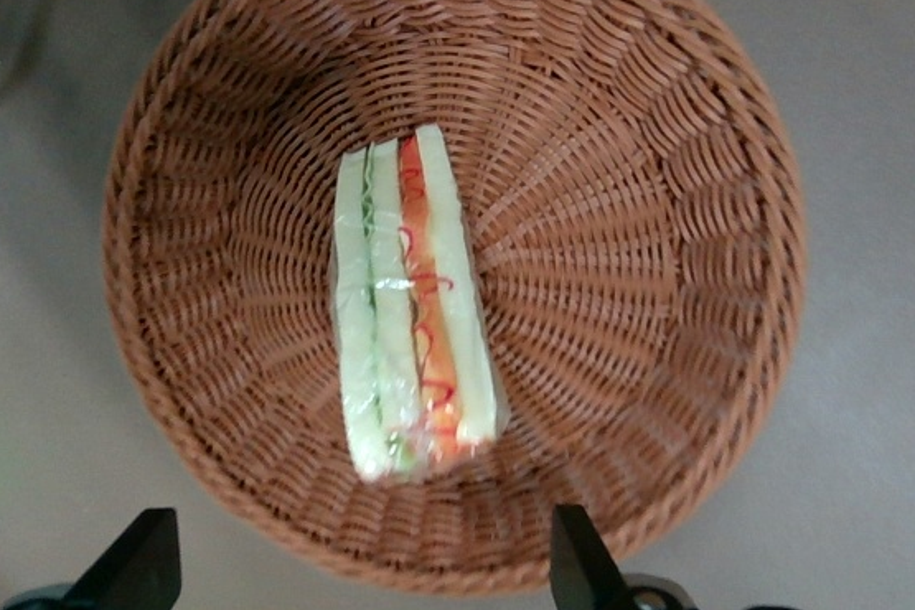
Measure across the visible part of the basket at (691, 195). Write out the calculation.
Actual size ≈ 28.9 cm
Opposite edges: (103, 247), (803, 247)
Size in pixels = 803 - 103 = 700 px
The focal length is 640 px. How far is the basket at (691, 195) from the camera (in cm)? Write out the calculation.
Depth = focal length * actual size / size in pixels = 640 * 28.9 / 700 = 26.4 cm
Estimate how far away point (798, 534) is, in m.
0.32
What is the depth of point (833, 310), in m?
0.29
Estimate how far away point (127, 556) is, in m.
0.12
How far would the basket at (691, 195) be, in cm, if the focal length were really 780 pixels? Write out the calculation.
Depth = focal length * actual size / size in pixels = 780 * 28.9 / 700 = 32.2 cm
